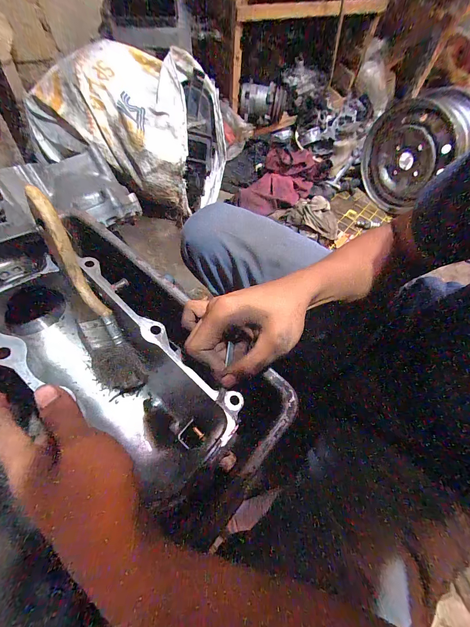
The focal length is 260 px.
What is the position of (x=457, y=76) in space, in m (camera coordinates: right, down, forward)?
(0.985, -1.049, 1.172)

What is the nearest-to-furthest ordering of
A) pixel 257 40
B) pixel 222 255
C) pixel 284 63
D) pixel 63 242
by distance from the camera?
pixel 63 242 < pixel 222 255 < pixel 257 40 < pixel 284 63

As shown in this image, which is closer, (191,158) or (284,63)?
(191,158)

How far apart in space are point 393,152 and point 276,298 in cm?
120.0

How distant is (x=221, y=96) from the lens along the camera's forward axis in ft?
3.468

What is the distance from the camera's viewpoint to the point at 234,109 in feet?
3.788

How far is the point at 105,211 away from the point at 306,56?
47.45 inches

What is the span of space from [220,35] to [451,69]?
1.038 meters

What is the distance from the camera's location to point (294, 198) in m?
1.070

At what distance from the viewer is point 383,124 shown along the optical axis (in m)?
1.055

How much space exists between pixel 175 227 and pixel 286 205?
462mm

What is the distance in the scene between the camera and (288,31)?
96.3 cm

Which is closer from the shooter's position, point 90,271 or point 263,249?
point 90,271

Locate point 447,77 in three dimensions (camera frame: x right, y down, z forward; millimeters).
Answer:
(932, -1034, 1161)

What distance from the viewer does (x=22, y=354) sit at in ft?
0.668

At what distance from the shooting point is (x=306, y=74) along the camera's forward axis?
48.20 inches

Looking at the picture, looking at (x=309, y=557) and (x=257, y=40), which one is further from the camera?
(x=257, y=40)

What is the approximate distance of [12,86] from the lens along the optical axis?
829mm

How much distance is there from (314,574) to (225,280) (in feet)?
1.112

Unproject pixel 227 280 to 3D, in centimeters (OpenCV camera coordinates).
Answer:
(-1.1, -5.0, 40.5)

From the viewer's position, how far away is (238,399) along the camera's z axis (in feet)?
0.805

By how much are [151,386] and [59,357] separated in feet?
0.340

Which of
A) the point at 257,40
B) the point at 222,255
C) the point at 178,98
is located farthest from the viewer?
the point at 257,40
